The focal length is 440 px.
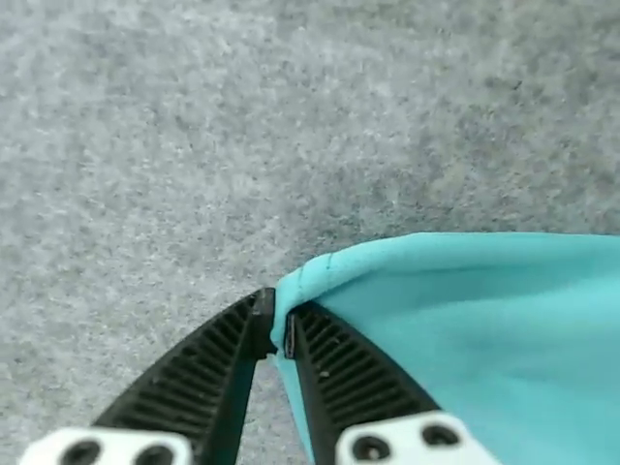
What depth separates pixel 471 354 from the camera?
0.436 feet

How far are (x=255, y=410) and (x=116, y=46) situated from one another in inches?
4.88

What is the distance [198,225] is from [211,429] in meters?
0.070

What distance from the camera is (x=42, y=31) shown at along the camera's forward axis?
0.122 metres

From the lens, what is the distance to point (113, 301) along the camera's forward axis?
0.146 m

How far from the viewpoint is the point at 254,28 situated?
11.8 cm

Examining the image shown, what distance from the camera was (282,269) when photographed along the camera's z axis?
13.9cm

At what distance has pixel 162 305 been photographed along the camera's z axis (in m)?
0.146

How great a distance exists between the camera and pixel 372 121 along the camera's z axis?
0.404ft

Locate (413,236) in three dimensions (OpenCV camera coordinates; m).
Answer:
(0.032, 0.002, 0.123)

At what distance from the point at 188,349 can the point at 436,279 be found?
70mm

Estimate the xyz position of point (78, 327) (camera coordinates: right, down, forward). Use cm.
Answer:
(-7.5, 3.4, 15.0)

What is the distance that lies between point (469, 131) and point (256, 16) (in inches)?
2.58

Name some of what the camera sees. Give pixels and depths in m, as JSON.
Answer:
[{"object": "teal shirt", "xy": [465, 320], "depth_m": 0.130}]

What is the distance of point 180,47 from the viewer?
4.75 inches

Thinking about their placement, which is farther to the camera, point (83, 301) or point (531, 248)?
point (83, 301)

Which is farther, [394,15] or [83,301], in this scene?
[83,301]
